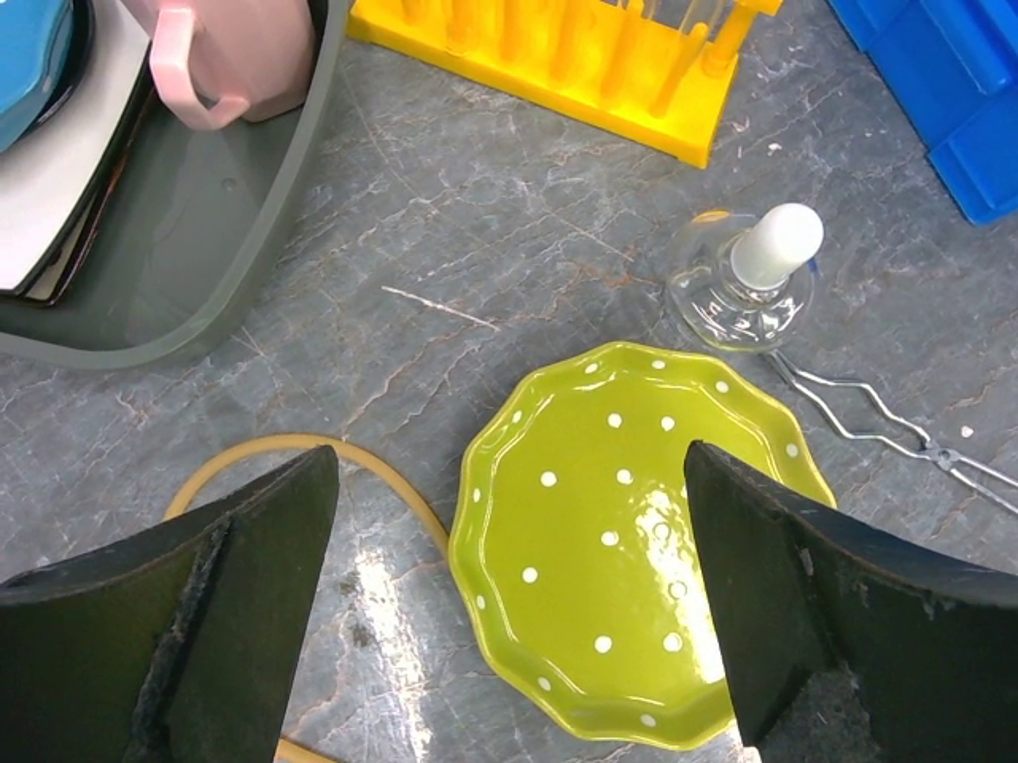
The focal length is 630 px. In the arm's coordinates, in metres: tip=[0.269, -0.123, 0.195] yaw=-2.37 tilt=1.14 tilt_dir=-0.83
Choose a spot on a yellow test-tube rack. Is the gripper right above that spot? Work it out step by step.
Yellow test-tube rack: at (630, 75)
Where the gripper would land: (495, 509)
Offset right in the image ≈ 0.079 m
Offset up in the image ≈ 0.255 m
Image right, in the arm's axes = (cos(yaw), sin(yaw)) = (cos(-2.37), sin(-2.37)) = (-0.717, -0.697)
Image up, in the arm's axes = (-sin(yaw), cos(yaw)) = (0.697, -0.717)
Move = offset right × image right + offset up × image up = 0.079 × (-0.717, -0.697) + 0.255 × (0.697, -0.717) = (0.121, -0.238) m
Goal = tip + move = (0.269, -0.123) + (0.121, -0.238) = (0.390, -0.361) m
Length of the move = √(0.121² + (-0.238)²) = 0.267 m
Lined up (within 0.02 m)? 0.267 ≥ 0.02, so no
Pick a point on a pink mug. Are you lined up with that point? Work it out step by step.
Pink mug: at (242, 54)
Where the gripper would land: (495, 509)
Offset right in the image ≈ -0.126 m
Offset up in the image ≈ 0.212 m
Image right, in the arm's axes = (cos(yaw), sin(yaw)) = (cos(-2.37), sin(-2.37)) = (-0.717, -0.697)
Image up, in the arm's axes = (-sin(yaw), cos(yaw)) = (0.697, -0.717)
Move = offset right × image right + offset up × image up = -0.126 × (-0.717, -0.697) + 0.212 × (0.697, -0.717) = (0.238, -0.064) m
Goal = tip + move = (0.269, -0.123) + (0.238, -0.064) = (0.507, -0.187) m
Length of the move = √(0.238² + (-0.064)²) = 0.246 m
Lined up (within 0.02 m)? 0.246 ≥ 0.02, so no
